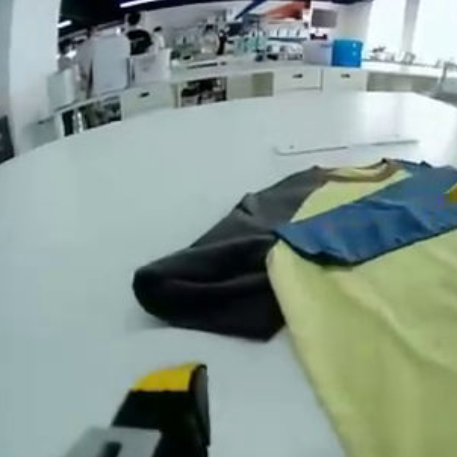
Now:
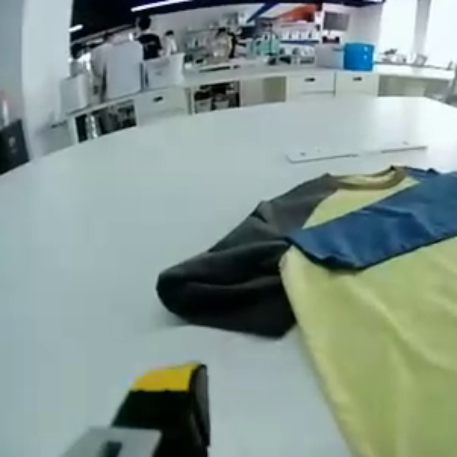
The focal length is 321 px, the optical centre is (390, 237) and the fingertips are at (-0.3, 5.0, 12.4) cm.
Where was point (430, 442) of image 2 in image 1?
[436, 450]
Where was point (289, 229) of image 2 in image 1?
[276, 222]
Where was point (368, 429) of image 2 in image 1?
[370, 440]
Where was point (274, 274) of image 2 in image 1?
[261, 271]
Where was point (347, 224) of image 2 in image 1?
[338, 218]
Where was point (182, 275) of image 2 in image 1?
[161, 272]
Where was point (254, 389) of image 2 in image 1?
[243, 398]
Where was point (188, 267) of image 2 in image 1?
[168, 263]
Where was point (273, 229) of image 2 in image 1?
[258, 222]
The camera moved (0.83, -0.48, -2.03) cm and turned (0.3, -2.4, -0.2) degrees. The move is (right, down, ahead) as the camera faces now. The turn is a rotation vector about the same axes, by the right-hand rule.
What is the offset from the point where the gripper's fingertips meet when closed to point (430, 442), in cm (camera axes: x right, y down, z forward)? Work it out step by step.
Match in image 1: (436, 450)
Lens distortion: too large to triangulate
Depth ~ 17.6 cm
Right of the camera ~ 2.6 cm
Down from the camera ~ 13.3 cm
Offset = (right, down, depth) - fingertips = (2.6, 13.3, 17.6) - (-0.3, 5.0, 12.4) = (2.9, 8.3, 5.2) cm
Between the fingers? no
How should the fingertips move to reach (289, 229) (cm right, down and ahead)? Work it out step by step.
Match in image 1: (276, 222)
Lens distortion: small
Without the rotation = (276, 222) rotated by (-0.3, 2.4, 0.2) degrees = (291, 224)
Shift in y = 224 - 229 = -5 px, too small to triangulate
Depth ~ 35.5 cm
Right of the camera ~ -11.5 cm
Down from the camera ~ -1.0 cm
Offset = (right, down, depth) - fingertips = (-11.5, -1.0, 35.5) - (-0.3, 5.0, 12.4) = (-11.2, -6.0, 23.1) cm
Between the fingers? no
